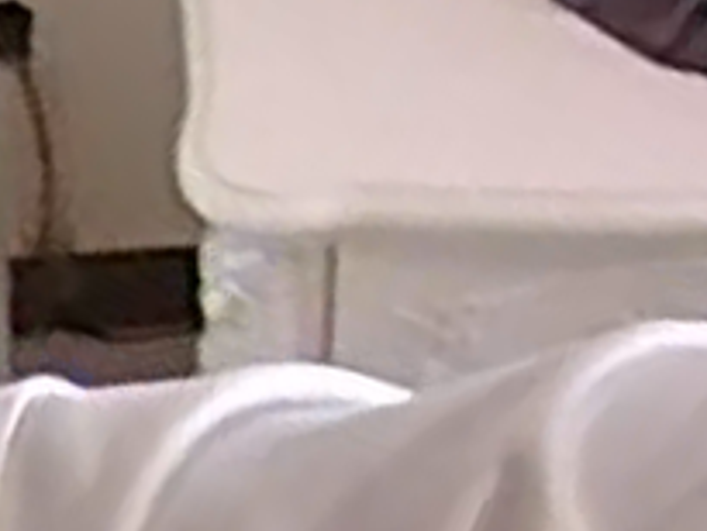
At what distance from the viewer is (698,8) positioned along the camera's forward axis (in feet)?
4.312

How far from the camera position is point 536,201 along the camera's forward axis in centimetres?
121.3

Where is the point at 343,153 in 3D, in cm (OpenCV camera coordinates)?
(-0.5, -5.7, 120.7)

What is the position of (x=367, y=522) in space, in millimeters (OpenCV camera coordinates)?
(2, 29, 271)

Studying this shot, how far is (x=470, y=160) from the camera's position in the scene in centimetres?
120.6

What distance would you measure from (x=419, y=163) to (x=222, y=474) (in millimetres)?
930

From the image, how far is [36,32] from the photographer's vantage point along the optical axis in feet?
5.335

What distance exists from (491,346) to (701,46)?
205 mm

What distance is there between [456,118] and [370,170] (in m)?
0.051

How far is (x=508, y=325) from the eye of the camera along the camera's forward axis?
131.8 cm

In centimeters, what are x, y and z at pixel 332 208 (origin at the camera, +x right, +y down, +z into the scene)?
(-1.0, -2.9, 121.8)

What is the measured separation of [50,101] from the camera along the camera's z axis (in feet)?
5.459

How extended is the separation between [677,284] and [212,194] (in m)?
0.264

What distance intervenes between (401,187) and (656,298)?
0.180 metres

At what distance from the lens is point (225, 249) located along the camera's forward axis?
126.2 centimetres

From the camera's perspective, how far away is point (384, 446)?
0.913 ft

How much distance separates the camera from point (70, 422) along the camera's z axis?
303 mm
